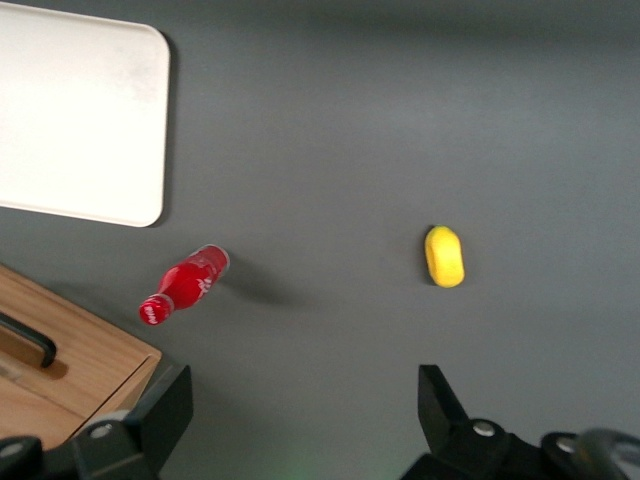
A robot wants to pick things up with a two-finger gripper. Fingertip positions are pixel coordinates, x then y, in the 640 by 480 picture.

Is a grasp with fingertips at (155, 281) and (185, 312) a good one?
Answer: Yes

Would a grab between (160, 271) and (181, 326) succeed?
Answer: Yes

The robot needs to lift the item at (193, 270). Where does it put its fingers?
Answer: [[138, 285], [194, 309]]

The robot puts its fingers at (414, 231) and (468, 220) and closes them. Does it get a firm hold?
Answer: No

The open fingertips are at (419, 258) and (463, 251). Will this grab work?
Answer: Yes

